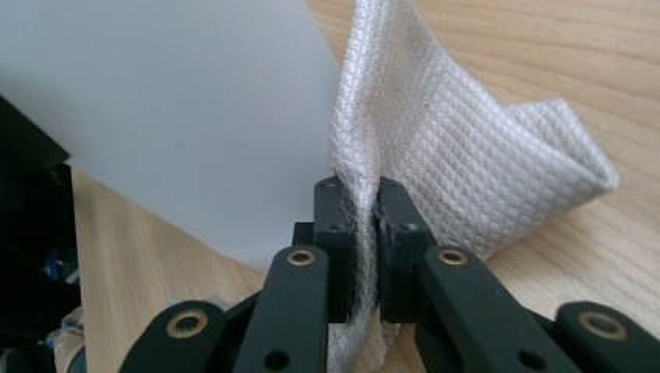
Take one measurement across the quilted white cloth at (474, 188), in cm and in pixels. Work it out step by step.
Physical span ≈ 6.2 cm
Edge pixels: (346, 186), (607, 191)
Span in pixels = sqrt((607 - 346)^2 + (191 - 186)^2) = 261 px
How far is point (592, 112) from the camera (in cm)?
11.9
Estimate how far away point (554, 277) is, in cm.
9.8
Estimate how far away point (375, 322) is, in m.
0.08
